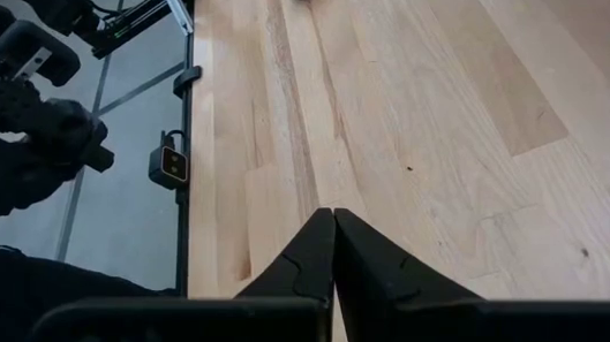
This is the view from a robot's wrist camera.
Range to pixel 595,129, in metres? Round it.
0.31 metres from the camera.
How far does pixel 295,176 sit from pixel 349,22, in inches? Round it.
Roughly 9 inches.
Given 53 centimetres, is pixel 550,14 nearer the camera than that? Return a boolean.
True
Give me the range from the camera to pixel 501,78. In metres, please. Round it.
0.36 metres, roughly.
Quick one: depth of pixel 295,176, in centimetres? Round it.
I'd say 43 centimetres.
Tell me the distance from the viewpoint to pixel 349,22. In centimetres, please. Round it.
Somewhere near 50 centimetres.
